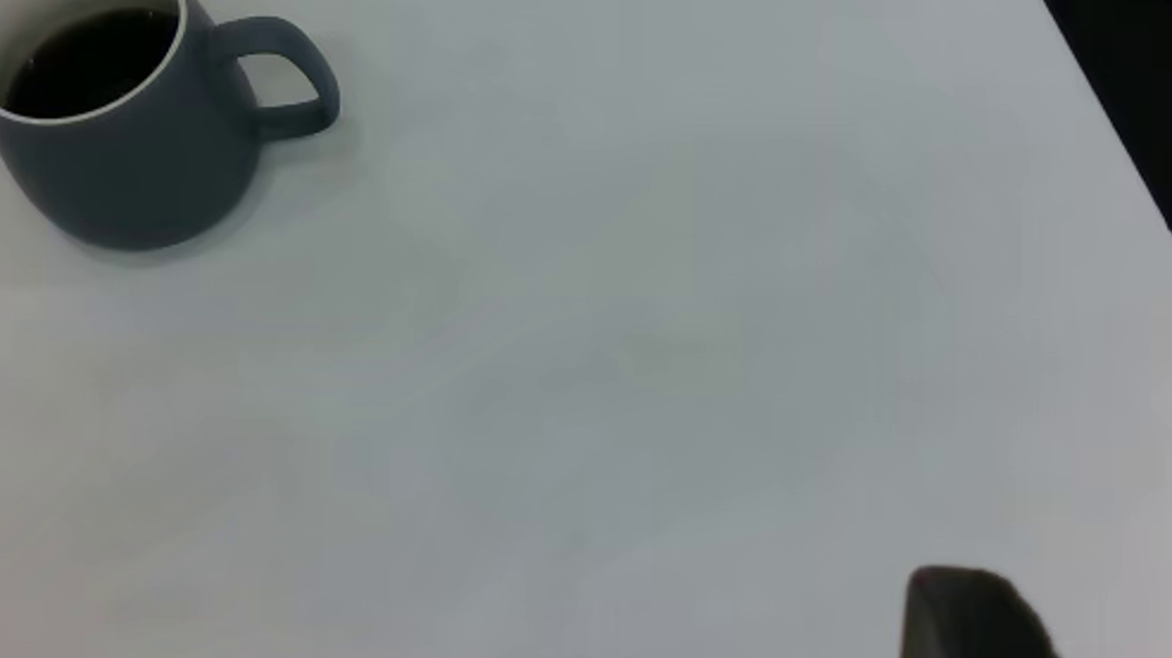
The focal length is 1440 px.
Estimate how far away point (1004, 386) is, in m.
0.509
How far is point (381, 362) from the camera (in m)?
0.531
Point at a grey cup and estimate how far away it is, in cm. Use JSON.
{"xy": [139, 153], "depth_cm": 51.5}
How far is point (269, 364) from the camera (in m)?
0.534
